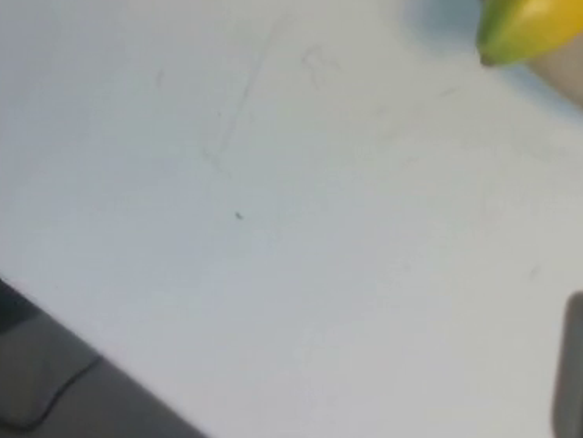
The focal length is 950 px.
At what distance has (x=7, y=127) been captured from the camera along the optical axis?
15.18 inches

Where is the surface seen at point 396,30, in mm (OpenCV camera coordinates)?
(39, -70, 351)

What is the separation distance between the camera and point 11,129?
15.16 inches

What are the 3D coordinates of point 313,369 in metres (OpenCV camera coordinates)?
(0.008, 0.056, 0.355)

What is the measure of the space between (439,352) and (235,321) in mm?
77

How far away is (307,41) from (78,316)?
14.0 cm

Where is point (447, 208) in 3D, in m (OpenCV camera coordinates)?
(0.057, -0.004, 0.346)

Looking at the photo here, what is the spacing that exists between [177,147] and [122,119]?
2.6 cm

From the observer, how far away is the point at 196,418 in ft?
1.20

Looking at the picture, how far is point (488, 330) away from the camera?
13.44 inches

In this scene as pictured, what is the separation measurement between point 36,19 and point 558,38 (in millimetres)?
210

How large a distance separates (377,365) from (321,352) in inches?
0.84

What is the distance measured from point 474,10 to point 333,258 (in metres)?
0.10

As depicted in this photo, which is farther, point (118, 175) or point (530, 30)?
point (118, 175)

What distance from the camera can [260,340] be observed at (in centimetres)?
36.0

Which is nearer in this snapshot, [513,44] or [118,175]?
[513,44]

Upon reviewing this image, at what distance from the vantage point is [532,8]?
0.28 meters

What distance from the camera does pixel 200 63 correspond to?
36.8cm

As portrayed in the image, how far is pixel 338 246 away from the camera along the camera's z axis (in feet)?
1.16

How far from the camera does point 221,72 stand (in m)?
0.37

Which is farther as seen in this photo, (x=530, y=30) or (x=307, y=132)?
(x=307, y=132)
